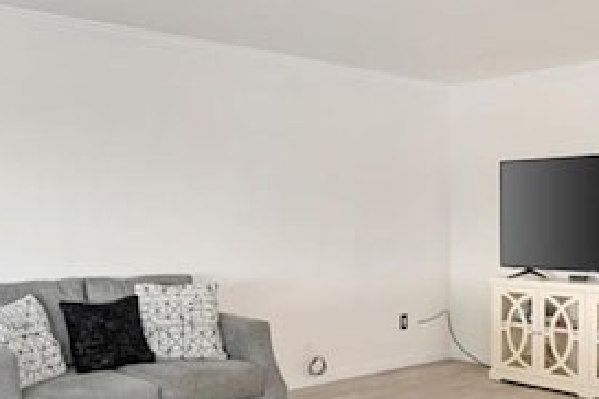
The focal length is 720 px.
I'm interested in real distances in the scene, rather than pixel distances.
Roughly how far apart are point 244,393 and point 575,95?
3474 millimetres

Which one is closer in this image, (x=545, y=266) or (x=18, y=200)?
(x=18, y=200)

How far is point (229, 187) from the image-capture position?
478cm

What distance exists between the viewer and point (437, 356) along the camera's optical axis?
6.22m

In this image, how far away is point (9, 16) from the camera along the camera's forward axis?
148 inches

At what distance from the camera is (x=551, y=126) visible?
567 centimetres

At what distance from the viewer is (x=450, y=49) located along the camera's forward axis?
4.96m

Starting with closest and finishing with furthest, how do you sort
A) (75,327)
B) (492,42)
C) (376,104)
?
1. (75,327)
2. (492,42)
3. (376,104)

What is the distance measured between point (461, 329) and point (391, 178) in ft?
4.74

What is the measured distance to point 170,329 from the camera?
372cm

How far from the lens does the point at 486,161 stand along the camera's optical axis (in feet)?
20.0

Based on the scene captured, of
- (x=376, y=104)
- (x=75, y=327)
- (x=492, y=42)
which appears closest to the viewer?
(x=75, y=327)

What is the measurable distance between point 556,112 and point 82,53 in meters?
3.54

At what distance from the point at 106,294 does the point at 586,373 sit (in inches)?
127

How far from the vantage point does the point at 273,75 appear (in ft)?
16.5

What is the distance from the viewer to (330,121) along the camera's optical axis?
541cm

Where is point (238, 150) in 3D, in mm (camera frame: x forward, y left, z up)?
(4835, 424, 331)

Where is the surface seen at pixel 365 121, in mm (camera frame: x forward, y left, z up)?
(5653, -488, 600)

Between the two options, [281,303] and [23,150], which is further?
[281,303]

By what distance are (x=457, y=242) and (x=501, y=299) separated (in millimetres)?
878

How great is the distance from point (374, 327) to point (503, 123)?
6.36 ft

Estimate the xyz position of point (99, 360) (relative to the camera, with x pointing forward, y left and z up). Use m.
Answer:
(3.45, 0.98, -0.79)

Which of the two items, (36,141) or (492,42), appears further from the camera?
(492,42)
